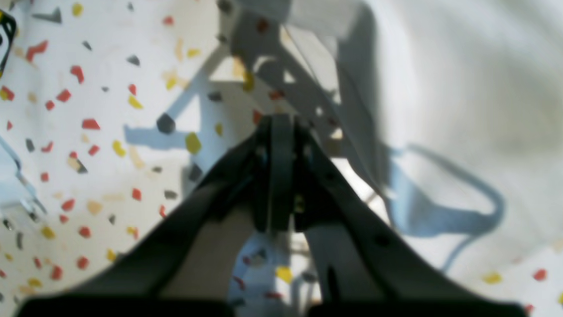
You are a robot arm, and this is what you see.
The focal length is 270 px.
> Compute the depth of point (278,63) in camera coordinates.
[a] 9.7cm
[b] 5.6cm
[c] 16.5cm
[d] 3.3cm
c
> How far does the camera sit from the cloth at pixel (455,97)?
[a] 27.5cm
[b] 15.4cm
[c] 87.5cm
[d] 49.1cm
b
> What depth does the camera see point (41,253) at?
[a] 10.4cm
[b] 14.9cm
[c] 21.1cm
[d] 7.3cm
c
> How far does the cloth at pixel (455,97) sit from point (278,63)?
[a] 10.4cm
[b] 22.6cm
a
